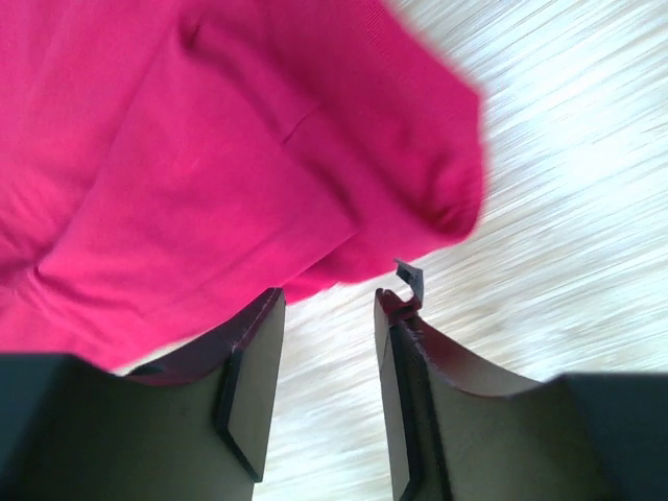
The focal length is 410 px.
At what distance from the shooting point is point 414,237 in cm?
17.7

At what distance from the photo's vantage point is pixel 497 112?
164 millimetres

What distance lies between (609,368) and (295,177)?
19.2cm

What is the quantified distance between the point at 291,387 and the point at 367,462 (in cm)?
8.4

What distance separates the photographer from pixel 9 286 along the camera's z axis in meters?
0.238

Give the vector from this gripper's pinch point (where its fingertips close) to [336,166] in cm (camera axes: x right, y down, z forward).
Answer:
(0.3, -5.4, 2.9)

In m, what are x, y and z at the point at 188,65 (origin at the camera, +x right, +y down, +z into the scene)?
(-0.060, -0.076, 0.166)

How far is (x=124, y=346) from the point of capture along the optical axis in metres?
0.240

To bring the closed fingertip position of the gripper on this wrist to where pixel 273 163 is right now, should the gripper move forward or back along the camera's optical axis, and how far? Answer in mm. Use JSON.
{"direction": "forward", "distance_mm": 32}

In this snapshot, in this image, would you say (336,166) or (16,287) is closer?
(336,166)

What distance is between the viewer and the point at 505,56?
6.09 inches

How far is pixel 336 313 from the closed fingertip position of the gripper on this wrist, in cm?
7.9

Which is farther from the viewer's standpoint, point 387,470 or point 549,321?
point 387,470

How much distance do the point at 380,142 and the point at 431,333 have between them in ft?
0.322

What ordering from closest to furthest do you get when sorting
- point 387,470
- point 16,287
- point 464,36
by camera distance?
point 464,36
point 16,287
point 387,470

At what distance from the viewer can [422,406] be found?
7.4cm

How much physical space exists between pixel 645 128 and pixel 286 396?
234 millimetres

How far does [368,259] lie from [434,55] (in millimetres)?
89

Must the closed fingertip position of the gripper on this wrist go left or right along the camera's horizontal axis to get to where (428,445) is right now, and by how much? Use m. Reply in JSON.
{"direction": "right", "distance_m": 0.018}

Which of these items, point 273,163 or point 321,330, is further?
point 321,330

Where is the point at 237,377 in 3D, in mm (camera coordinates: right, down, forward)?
(-19, 25, 79)

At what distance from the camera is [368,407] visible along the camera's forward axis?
0.258m

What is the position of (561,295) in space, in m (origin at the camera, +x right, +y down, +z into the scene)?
(0.111, 0.023, 0.200)

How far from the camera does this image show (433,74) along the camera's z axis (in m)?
0.159

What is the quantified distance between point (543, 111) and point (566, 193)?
0.038m

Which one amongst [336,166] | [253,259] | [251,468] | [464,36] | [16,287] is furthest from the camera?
[16,287]

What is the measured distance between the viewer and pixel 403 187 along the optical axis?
0.182 m
